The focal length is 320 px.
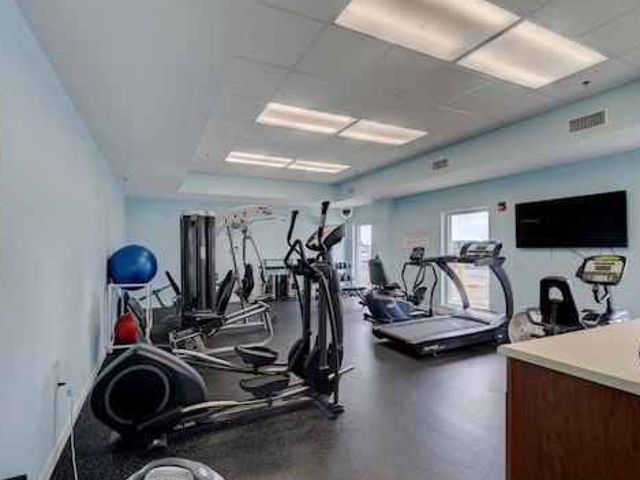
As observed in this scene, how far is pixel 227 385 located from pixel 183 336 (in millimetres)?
1066

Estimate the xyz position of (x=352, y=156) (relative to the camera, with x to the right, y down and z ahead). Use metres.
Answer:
(0.53, -1.51, 6.05)

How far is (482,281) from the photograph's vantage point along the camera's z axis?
749cm

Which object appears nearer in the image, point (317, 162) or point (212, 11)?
point (212, 11)

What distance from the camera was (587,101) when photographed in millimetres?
4078

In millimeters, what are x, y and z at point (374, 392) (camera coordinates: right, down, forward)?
(486, 1451, 3042)

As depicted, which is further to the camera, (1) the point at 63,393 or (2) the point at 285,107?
(2) the point at 285,107

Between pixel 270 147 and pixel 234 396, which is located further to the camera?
pixel 270 147

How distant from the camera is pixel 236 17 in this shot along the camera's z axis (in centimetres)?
175

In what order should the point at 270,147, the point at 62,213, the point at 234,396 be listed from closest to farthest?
the point at 62,213 < the point at 234,396 < the point at 270,147

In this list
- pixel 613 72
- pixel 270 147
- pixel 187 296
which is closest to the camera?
pixel 613 72

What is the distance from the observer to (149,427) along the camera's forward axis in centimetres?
194

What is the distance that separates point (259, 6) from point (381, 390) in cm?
331

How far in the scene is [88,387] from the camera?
272 cm

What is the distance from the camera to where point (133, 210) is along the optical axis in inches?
278

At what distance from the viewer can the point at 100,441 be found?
6.63 feet

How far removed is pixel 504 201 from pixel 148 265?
5966 mm

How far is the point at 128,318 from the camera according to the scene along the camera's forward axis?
12.8 ft

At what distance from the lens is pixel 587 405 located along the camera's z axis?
49.1 inches

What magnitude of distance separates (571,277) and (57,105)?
640cm

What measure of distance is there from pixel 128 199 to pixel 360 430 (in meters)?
7.10

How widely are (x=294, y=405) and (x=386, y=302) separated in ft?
10.2

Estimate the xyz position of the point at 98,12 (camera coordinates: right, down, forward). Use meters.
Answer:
(-1.13, -1.15, 1.56)
